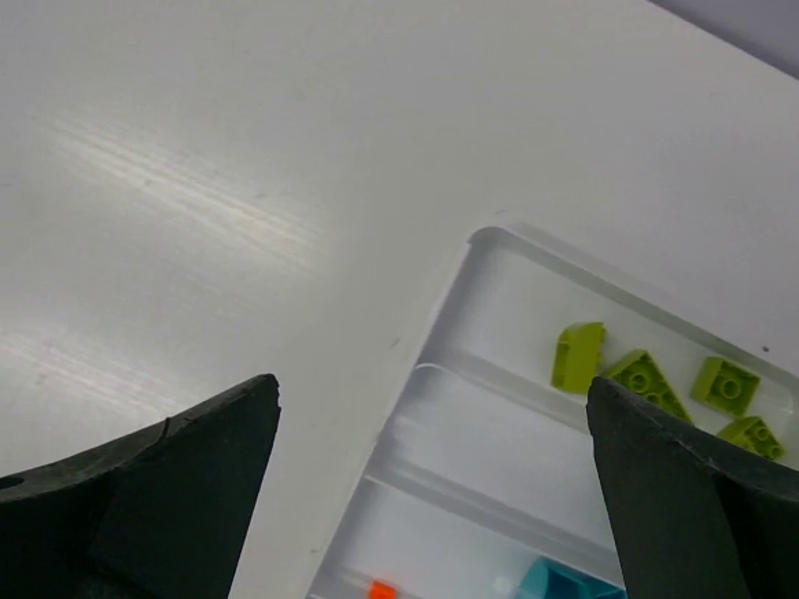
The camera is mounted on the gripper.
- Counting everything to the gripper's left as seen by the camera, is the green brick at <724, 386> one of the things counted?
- No
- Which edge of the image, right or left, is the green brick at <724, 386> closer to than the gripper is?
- Right
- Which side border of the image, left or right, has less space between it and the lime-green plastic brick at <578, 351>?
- Right
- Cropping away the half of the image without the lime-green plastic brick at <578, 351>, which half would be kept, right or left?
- Right
